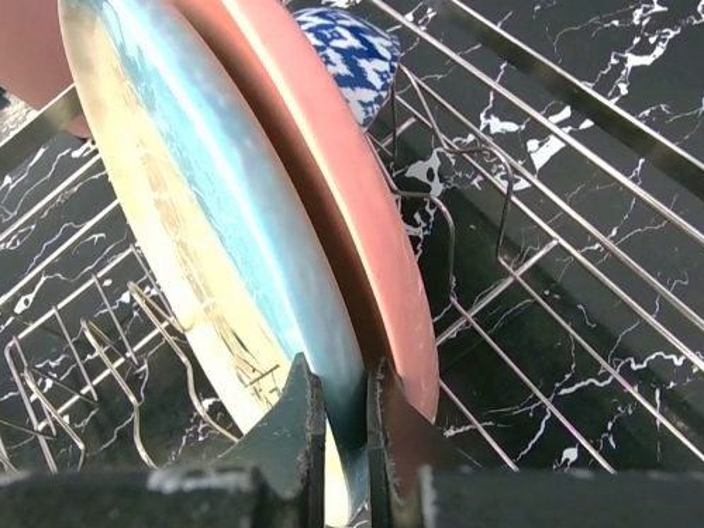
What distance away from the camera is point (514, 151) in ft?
1.041

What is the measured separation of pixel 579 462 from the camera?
24.3 centimetres

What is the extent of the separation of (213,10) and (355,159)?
49mm

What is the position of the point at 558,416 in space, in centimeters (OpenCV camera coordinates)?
(9.7, 7.1, 25.3)

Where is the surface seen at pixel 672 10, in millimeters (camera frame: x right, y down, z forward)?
(186, -147, 325)

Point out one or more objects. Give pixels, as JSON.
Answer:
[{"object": "cream-and-blue plate", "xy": [182, 193]}]

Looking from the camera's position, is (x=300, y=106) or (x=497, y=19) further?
(x=497, y=19)

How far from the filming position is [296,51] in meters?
0.115

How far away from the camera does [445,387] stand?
274 mm

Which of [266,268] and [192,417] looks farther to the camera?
[192,417]

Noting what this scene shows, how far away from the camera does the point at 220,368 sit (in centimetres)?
25.0

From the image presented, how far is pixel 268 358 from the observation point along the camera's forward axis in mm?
202

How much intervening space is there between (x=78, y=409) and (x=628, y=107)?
1.203 ft

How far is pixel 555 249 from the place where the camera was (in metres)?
0.287

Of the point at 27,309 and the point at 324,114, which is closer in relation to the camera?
the point at 324,114

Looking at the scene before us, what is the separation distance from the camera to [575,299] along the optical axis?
27.4 cm

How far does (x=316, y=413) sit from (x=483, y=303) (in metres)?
0.200

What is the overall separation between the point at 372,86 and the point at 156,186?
0.100 meters
